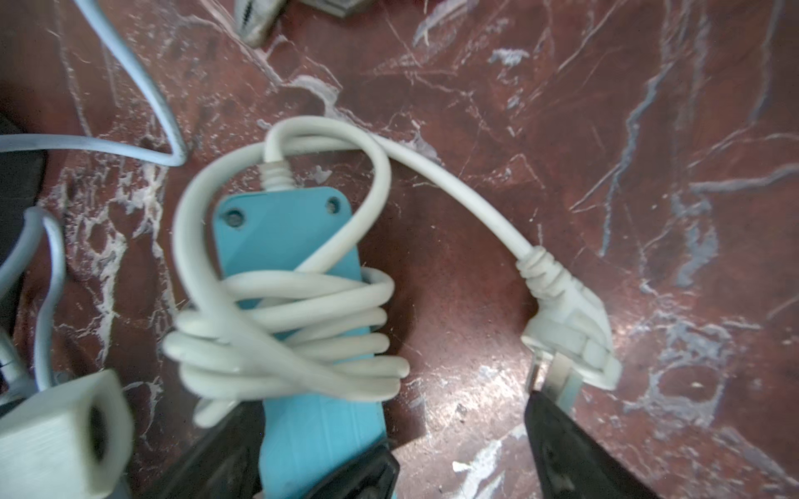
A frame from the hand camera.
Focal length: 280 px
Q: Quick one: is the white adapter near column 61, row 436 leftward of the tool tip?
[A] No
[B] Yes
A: B
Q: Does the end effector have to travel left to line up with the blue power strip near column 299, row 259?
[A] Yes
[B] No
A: A
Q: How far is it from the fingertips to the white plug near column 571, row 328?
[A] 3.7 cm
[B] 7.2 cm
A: B
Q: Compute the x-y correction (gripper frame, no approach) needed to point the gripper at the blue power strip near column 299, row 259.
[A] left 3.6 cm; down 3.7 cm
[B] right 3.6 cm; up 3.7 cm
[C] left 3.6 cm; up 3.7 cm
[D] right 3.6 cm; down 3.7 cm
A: C
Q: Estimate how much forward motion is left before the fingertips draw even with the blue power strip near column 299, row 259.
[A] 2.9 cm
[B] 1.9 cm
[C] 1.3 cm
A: A
